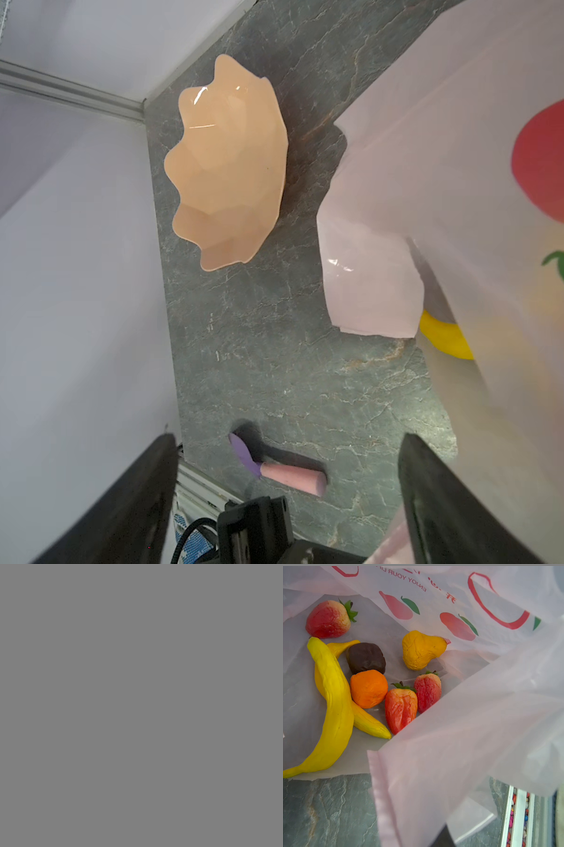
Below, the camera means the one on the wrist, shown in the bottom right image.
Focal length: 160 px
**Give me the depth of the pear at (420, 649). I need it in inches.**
10.9 inches

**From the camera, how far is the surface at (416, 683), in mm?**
277 millimeters

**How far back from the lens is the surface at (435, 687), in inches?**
10.6 inches

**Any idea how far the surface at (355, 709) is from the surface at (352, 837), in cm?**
15.6 centimeters

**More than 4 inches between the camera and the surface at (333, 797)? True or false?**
true

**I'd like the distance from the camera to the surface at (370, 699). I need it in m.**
0.232 meters

